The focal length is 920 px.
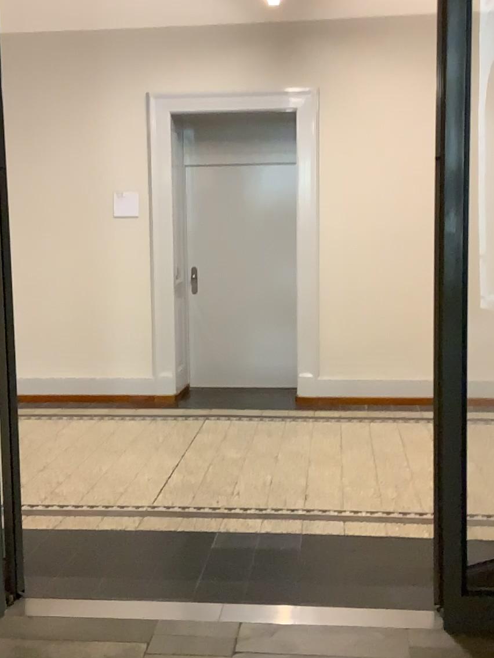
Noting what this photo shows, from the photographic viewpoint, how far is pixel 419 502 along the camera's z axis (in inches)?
188

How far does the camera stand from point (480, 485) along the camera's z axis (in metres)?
3.96

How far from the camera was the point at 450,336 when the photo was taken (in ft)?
10.7

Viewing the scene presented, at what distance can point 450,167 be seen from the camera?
10.3ft

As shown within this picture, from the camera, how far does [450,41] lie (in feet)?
10.0

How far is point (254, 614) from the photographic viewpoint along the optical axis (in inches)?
136

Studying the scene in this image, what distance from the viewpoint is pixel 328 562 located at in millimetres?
3989

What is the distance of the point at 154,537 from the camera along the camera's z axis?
434cm
